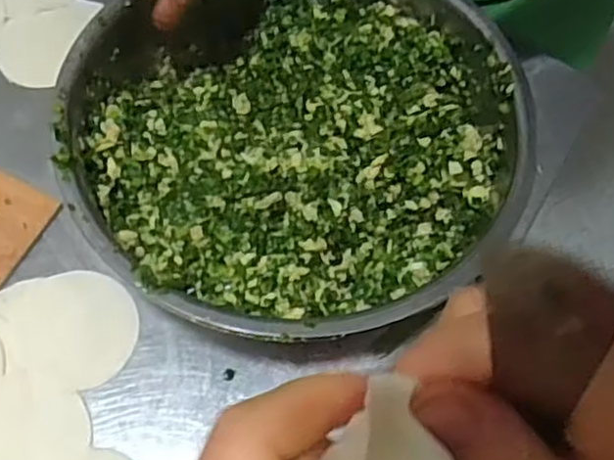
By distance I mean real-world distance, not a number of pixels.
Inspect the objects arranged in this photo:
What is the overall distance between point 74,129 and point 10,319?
0.13m

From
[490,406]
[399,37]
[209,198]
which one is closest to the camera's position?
[490,406]

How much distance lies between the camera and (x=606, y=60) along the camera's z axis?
131.0 centimetres

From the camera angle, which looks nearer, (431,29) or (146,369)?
(146,369)

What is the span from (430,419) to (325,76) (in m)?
0.34

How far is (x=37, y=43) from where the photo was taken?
1.743 ft

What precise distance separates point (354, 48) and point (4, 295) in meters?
0.28

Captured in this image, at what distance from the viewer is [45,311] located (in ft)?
1.44

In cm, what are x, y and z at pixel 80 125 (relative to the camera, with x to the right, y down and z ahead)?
(-13.7, -6.3, 41.4)

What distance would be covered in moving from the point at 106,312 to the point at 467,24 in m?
0.30

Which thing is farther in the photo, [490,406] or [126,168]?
[126,168]

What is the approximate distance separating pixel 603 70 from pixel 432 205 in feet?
3.29

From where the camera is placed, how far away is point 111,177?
0.43 meters

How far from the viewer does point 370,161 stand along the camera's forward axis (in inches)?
17.73

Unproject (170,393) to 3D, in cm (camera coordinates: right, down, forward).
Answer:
(-8.3, 9.9, 42.8)

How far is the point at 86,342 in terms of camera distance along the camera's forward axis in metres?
0.44

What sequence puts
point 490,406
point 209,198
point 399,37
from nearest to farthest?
point 490,406
point 209,198
point 399,37

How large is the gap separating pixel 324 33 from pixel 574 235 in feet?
2.90

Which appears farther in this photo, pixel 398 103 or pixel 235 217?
pixel 398 103

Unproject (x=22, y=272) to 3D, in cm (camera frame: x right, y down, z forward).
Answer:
(-18.6, 2.8, 44.9)

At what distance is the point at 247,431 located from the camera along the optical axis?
0.17 m

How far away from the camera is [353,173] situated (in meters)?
0.45

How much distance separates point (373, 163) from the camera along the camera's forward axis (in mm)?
450
